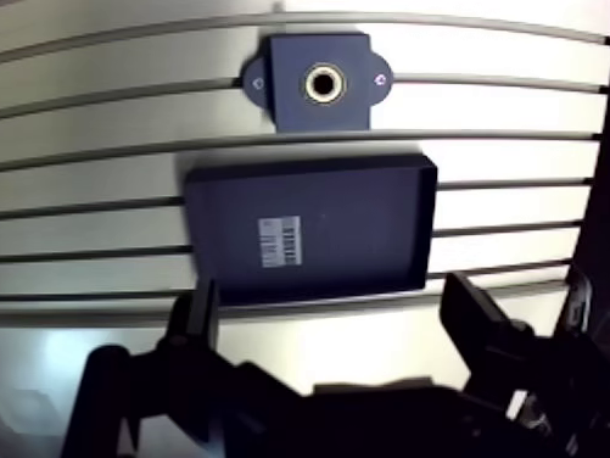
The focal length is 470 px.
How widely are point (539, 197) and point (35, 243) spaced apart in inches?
19.96

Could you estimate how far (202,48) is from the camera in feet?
1.11

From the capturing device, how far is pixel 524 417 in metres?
0.61

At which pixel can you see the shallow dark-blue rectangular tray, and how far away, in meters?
(375, 232), 0.427 meters

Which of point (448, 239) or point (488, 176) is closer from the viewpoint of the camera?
point (488, 176)

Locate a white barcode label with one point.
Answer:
(279, 241)

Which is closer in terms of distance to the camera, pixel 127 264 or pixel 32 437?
pixel 127 264

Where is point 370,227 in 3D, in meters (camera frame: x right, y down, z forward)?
(0.060, -0.002, 0.424)

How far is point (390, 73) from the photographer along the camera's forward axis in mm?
354

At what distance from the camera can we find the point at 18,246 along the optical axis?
0.40 m

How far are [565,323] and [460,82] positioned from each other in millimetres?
337

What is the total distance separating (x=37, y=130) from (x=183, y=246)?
6.82 inches

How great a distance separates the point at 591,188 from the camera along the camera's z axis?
17.69 inches

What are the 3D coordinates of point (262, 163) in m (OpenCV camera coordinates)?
(-0.035, -0.055, 0.389)

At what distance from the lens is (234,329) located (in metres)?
0.46

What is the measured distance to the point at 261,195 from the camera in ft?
1.30

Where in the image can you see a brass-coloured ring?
(323, 82)

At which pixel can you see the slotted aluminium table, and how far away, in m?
(40, 158), 0.367 m

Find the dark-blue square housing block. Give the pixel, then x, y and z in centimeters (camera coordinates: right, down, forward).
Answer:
(285,107), at (-1.4, -9.1, 34.3)

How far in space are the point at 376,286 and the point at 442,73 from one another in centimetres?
20.7

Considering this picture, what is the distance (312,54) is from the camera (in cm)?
32.7

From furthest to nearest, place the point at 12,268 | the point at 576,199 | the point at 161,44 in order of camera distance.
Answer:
the point at 576,199
the point at 12,268
the point at 161,44
